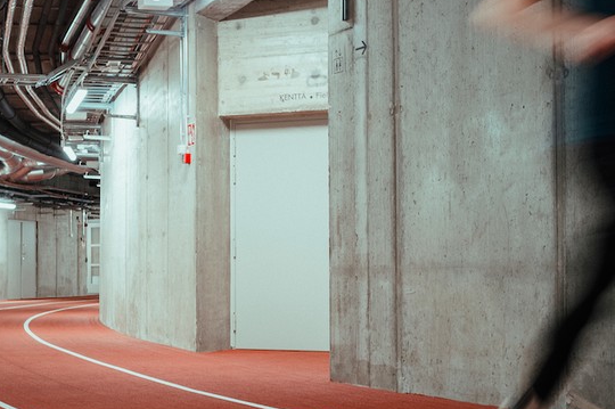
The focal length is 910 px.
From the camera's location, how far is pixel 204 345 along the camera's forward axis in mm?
14085

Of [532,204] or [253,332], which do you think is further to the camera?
[253,332]

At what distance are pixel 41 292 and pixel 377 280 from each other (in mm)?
38499

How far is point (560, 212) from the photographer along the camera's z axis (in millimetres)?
7729

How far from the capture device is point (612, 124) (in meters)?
4.11

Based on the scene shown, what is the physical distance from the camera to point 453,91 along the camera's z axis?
29.1 feet

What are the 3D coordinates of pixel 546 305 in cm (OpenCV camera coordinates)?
(201, 86, 777)

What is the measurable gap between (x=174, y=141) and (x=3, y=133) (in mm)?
15229

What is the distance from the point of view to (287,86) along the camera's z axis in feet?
47.3

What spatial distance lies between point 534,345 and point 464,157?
1.92 m

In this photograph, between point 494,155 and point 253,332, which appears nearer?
point 494,155

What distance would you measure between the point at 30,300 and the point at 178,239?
2783 centimetres

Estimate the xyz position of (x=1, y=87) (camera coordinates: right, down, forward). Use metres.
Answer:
(-8.75, -3.36, 25.58)

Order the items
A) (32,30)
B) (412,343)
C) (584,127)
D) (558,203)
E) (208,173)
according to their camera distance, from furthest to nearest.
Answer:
(32,30) → (208,173) → (412,343) → (558,203) → (584,127)

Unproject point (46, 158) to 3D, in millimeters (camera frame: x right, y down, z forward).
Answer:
(-8732, -1529, 29858)

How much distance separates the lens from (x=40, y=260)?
4550 centimetres

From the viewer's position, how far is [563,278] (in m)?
7.67

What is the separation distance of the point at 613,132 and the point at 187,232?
1116 centimetres

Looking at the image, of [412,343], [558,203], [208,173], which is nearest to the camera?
[558,203]

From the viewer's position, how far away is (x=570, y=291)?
7.58 meters

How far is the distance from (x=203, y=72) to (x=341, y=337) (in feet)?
20.1

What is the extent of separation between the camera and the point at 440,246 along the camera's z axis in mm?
8927

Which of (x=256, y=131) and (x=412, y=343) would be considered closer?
(x=412, y=343)
